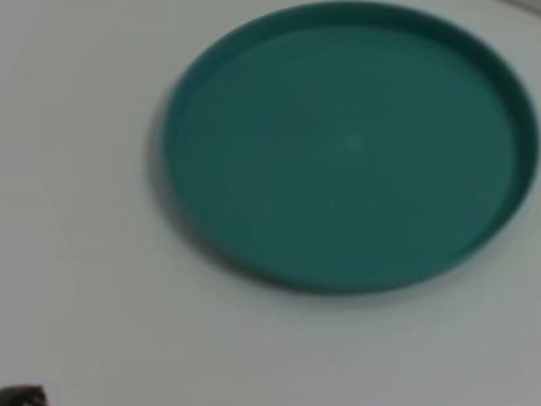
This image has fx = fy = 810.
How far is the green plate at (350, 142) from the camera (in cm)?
48.8
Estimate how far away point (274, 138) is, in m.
0.501
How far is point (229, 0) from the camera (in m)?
0.590
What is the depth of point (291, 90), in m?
0.530
